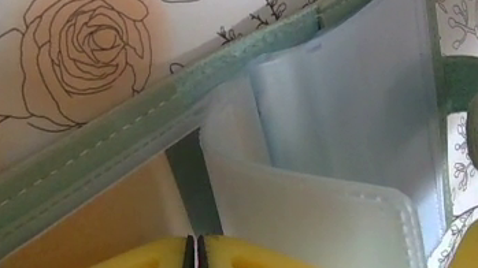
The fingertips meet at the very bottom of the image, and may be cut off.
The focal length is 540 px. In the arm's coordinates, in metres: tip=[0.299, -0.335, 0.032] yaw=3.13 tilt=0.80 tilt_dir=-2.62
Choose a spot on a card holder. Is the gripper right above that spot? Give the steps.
Card holder: at (347, 78)
Going straight down, the gripper lands at: (164, 242)
Gap right in the picture ~ 0.059 m
Gap up in the picture ~ 0.027 m
Picture right, in the arm's axes = (cos(yaw), sin(yaw)) = (cos(3.13), sin(3.13)) = (-1.000, 0.012)
Picture up, in the arm's axes = (-sin(yaw), cos(yaw)) = (-0.012, -1.000)
Move = gap right * picture right + gap up * picture up = 0.059 * (-1.000, 0.012) + 0.027 * (-0.012, -1.000) = (-0.059, -0.026) m
Goal = tip + move = (0.299, -0.335) + (-0.059, -0.026) = (0.240, -0.361) m
Length of the move = sqrt((-0.059)**2 + (-0.026)**2) = 0.064 m
Lined up (within 0.02 m)? 0.064 >= 0.02, so no
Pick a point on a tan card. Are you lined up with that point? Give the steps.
Tan card: at (80, 245)
Going straight down, the gripper lands at: (164, 242)
Gap right in the picture ~ -0.018 m
Gap up in the picture ~ 0.005 m
Picture right, in the arm's axes = (cos(yaw), sin(yaw)) = (cos(3.13), sin(3.13)) = (-1.000, 0.012)
Picture up, in the arm's axes = (-sin(yaw), cos(yaw)) = (-0.012, -1.000)
Move = gap right * picture right + gap up * picture up = -0.018 * (-1.000, 0.012) + 0.005 * (-0.012, -1.000) = (0.018, -0.005) m
Goal = tip + move = (0.299, -0.335) + (0.018, -0.005) = (0.317, -0.340) m
Length of the move = sqrt(0.018**2 + (-0.005)**2) = 0.019 m
Lined up (within 0.02 m)? 0.019 < 0.02, so yes
